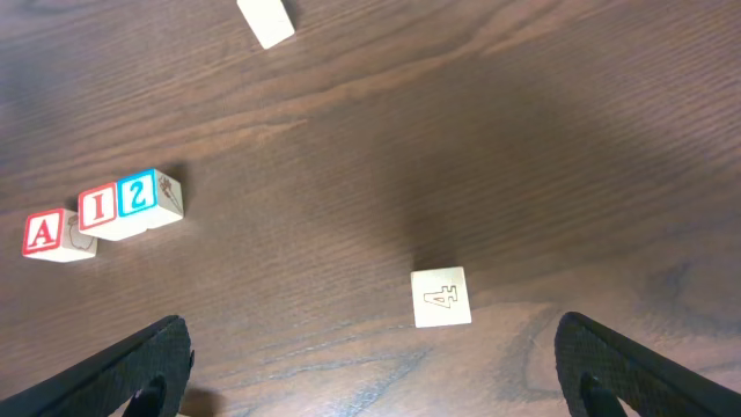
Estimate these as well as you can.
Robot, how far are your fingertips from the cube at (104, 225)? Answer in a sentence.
The straight-line distance between the gripper tips and the cube at (104, 225) is 24.1 centimetres.

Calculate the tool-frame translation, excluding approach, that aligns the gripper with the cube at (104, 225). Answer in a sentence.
To center the cube at (104, 225) on the tool axis, the gripper moves 18.0 centimetres to the left and 4.6 centimetres down.

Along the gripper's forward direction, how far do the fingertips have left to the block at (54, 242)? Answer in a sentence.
The axial distance from the jaws to the block at (54, 242) is 14.8 centimetres.

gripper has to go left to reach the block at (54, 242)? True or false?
True.

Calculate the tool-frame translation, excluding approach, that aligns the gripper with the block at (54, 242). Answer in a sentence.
The alignment correction needed for the block at (54, 242) in the gripper frame is 21.5 centimetres to the left and 5.7 centimetres down.

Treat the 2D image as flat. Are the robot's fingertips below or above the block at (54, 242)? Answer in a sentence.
The robot's fingertips appear below the block at (54, 242) in the 2D image.

